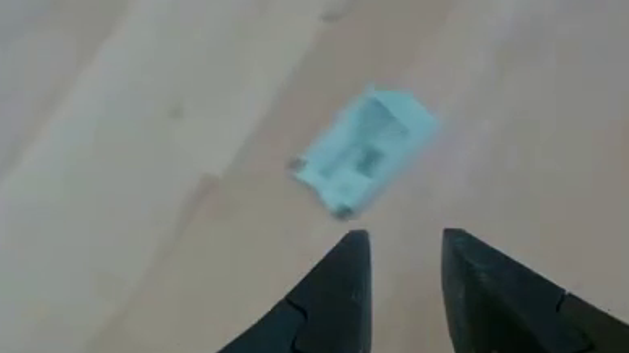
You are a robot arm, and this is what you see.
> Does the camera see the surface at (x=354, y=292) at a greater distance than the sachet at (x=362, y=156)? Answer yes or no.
no
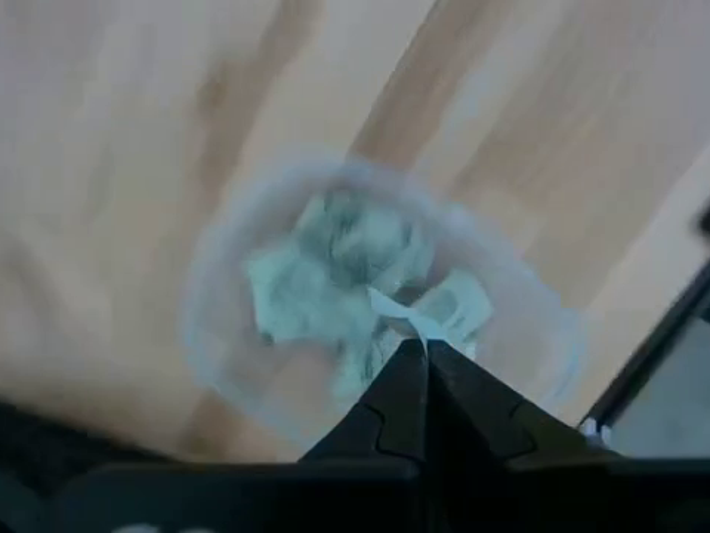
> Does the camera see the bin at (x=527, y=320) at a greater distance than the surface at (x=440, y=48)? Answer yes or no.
yes
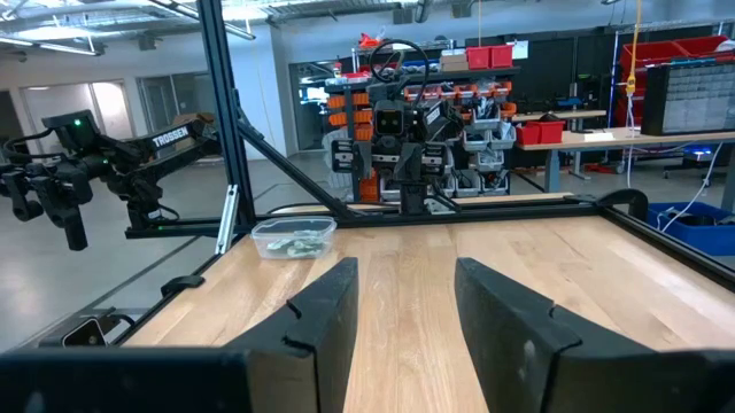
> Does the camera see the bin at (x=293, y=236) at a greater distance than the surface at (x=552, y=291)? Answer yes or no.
yes
